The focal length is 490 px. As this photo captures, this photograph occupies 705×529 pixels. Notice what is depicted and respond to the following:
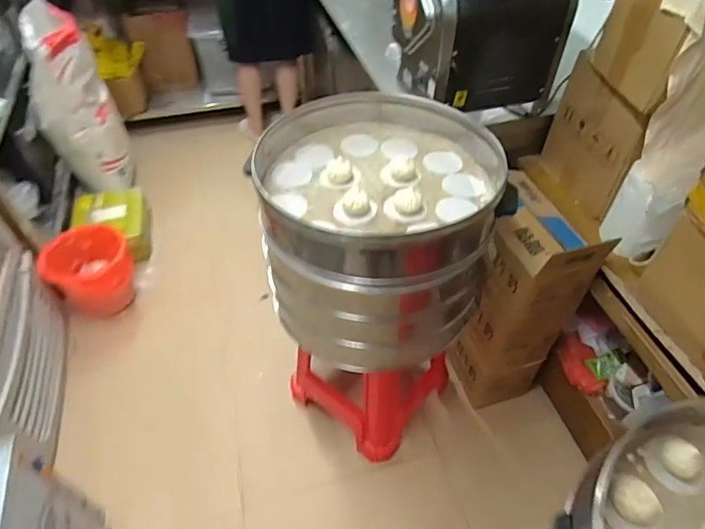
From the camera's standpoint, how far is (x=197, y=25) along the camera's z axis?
89.16 inches

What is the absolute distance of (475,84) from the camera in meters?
1.287

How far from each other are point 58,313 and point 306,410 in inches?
35.58

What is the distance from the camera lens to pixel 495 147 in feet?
3.294

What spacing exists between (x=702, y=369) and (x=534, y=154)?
72.4 cm

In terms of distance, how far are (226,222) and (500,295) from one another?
1334 mm

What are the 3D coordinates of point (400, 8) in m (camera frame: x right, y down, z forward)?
(0.115, -0.613, 1.157)

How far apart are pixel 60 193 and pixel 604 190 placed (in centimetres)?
201.5

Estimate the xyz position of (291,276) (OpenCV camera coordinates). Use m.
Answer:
(-0.123, 0.025, 0.996)

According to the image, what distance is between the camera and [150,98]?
2465mm

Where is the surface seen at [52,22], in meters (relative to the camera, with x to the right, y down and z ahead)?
(-1.101, -0.890, 1.813)

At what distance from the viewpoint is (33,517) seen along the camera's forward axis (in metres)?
0.945

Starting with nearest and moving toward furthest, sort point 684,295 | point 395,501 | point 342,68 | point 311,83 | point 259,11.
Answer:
point 684,295, point 395,501, point 342,68, point 259,11, point 311,83

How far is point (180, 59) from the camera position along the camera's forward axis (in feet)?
7.941

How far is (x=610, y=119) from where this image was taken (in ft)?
3.639

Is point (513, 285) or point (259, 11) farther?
point (259, 11)

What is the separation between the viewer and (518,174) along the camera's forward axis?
134.7 cm

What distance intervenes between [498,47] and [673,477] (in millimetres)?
1005

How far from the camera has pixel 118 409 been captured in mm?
1468

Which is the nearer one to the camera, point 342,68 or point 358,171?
point 358,171

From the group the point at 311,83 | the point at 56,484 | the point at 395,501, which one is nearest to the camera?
the point at 56,484

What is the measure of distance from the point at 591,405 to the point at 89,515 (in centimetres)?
133.3

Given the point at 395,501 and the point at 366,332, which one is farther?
the point at 395,501
